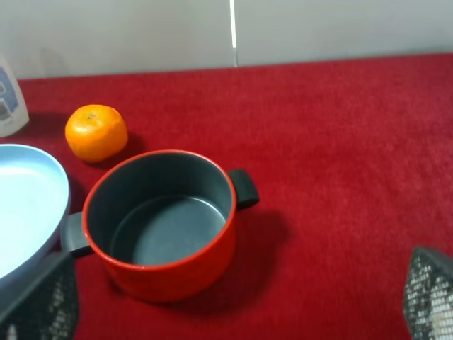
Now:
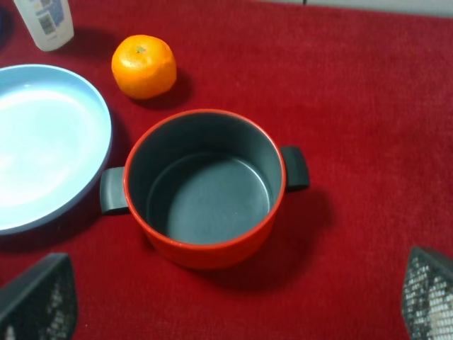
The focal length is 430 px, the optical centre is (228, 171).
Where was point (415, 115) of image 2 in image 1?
[346, 136]
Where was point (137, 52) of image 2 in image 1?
[88, 118]
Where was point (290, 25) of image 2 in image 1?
[225, 84]
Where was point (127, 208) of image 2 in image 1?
[89, 247]
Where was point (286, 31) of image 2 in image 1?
[222, 89]
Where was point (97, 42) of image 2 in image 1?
[51, 123]
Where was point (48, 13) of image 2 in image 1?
[2, 100]
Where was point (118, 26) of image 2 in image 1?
[70, 107]
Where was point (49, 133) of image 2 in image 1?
[10, 205]
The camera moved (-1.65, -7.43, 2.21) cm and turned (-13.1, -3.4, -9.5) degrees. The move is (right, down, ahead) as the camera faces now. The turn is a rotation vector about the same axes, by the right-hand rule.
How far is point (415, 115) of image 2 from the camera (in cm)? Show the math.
Match in image 1: (346, 136)
Lens distortion: small
With the camera's turn undone = (346, 136) rotated by (13.1, 3.4, 9.5) degrees = (392, 56)
Parallax in y = 56 - 115 = -59 px
Pixels from centre = 56 - 171 = -115 px
Depth = (focal length × move down - pixels from centre × move ahead) / parallax = (430 × (-7.43) - (-115) × 2.21) / (-59) = (-3194.9 - (-254.15)) / (-59) = -2940.75 / (-59) = 49.8 cm
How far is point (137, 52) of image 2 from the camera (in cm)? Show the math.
Match in image 1: (88, 118)
Lens distortion: small
With the camera's turn undone = (88, 118) rotated by (13.1, 3.4, 9.5) degrees = (127, -6)
Parallax in y = -6 - 52 = -58 px
Pixels from centre = -6 - 171 = -177 px
Depth = (focal length × move down - pixels from centre × move ahead) / parallax = (430 × (-7.43) - (-177) × 2.21) / (-58) = (-3194.9 - (-391.17)) / (-58) = -2803.73 / (-58) = 48.3 cm
